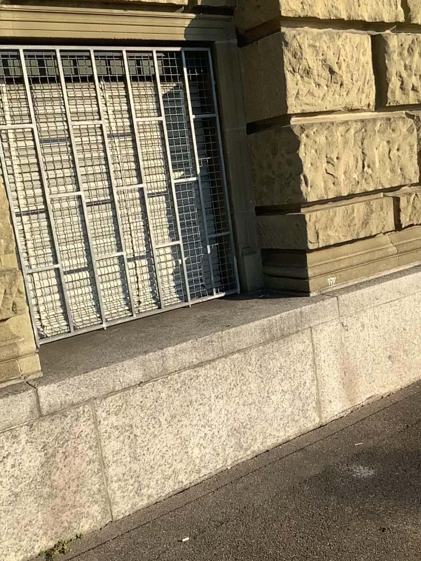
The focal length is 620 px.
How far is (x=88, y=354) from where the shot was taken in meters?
2.94

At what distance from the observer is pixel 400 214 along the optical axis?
412 centimetres

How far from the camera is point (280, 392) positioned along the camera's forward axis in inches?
134

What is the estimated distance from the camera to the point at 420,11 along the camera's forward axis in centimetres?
412

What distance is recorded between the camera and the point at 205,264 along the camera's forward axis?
13.1 ft

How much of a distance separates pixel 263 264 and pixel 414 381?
1260mm

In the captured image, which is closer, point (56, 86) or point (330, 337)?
point (56, 86)

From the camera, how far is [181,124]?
380 cm

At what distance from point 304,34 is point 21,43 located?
1.57 metres

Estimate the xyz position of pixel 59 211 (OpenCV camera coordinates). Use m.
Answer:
(-0.83, -0.38, 3.42)

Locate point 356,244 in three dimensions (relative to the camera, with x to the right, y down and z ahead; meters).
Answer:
(0.92, -0.23, 3.91)

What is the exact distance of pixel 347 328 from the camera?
369 cm

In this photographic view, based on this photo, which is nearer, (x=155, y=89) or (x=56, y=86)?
(x=56, y=86)

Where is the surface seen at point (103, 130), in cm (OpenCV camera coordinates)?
(-61, -85, 352)

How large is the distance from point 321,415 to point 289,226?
3.77ft

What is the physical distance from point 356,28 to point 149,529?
3085mm

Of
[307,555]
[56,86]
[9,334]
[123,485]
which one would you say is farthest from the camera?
[56,86]

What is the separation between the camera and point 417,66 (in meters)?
4.12

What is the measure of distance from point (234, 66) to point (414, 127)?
1293 millimetres

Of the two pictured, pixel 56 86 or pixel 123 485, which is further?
pixel 56 86

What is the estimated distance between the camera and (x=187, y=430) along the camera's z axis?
305cm

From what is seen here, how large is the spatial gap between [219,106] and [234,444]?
205 cm

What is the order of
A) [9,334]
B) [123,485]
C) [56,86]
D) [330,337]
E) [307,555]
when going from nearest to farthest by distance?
1. [307,555]
2. [9,334]
3. [123,485]
4. [56,86]
5. [330,337]
